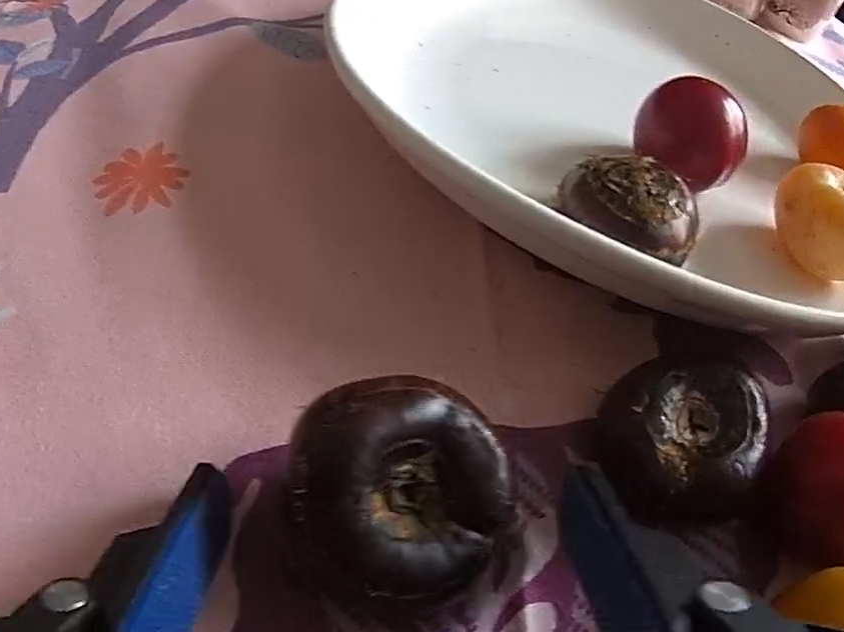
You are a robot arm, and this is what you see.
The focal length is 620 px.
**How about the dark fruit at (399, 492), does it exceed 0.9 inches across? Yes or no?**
Yes

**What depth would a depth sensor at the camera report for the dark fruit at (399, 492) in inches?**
4.1 inches

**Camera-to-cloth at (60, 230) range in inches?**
6.6 inches

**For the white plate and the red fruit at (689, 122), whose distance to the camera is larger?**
The white plate

